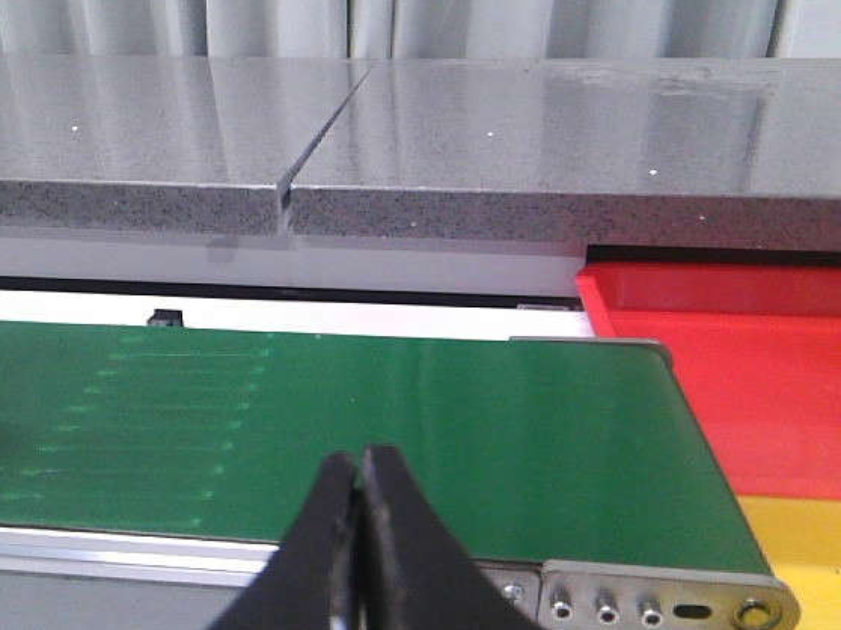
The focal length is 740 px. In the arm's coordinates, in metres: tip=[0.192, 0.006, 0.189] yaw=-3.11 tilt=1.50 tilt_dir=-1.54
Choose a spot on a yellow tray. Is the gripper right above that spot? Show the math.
Yellow tray: at (798, 562)
Where the gripper would land: below the image
Offset right in the image ≈ 0.185 m
Offset up in the image ≈ 0.162 m
Image right, in the arm's axes = (cos(yaw), sin(yaw)) = (cos(-3.11), sin(-3.11)) = (-1.000, -0.032)
Image up, in the arm's axes = (-sin(yaw), cos(yaw)) = (0.032, -1.000)
Move = offset right × image right + offset up × image up = 0.185 × (-1.000, -0.032) + 0.162 × (0.032, -1.000) = (-0.180, -0.168) m
New position = tip + move = (0.192, 0.006) + (-0.180, -0.168) = (0.012, -0.162) m
Length of the move = √((-0.180)² + (-0.168)²) = 0.246 m
Lined up (within 0.02 m)? 0.246 ≥ 0.02, so no
